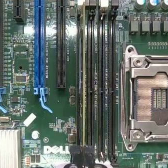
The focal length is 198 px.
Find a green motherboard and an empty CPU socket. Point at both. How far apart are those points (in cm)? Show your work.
Green motherboard: pixel (54, 149), depth ≈ 19.3 cm
Empty CPU socket: pixel (159, 99), depth ≈ 19.2 cm
Difference in the image plane ≈ 11.4 cm
Depth difference = 19.3 - 19.2 = 0.1 cm
Distance = √(difference in the image plane² + depth difference²) = √(11.4² + 0.1²) = 11.4 cm
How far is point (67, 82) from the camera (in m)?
0.193
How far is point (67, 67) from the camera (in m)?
0.193
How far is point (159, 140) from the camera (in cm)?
18.9
